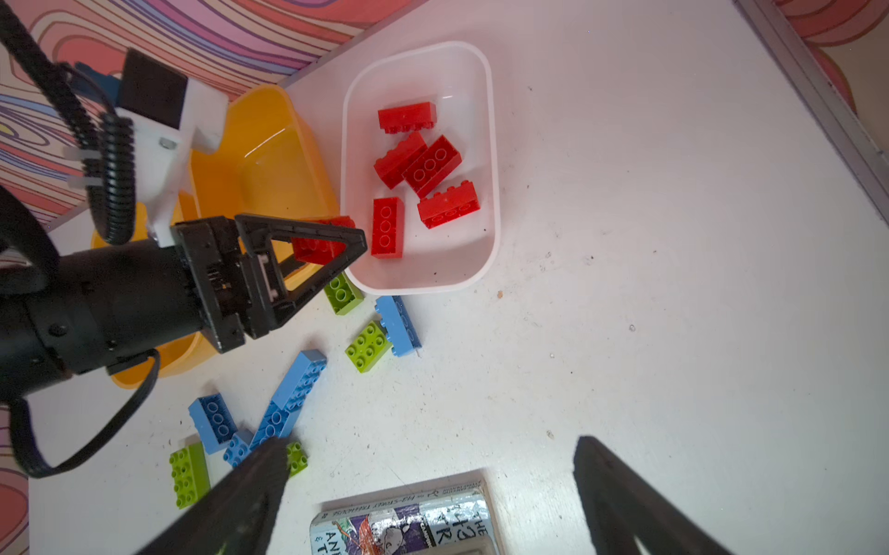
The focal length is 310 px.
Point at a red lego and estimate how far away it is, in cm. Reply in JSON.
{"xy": [427, 172], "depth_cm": 36.2}
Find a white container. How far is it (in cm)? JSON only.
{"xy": [442, 74], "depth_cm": 35.8}
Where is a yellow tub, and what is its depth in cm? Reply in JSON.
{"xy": [264, 176], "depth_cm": 44.5}
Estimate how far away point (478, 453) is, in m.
0.32
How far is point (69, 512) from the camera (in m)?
0.47
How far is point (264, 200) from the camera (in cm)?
43.9
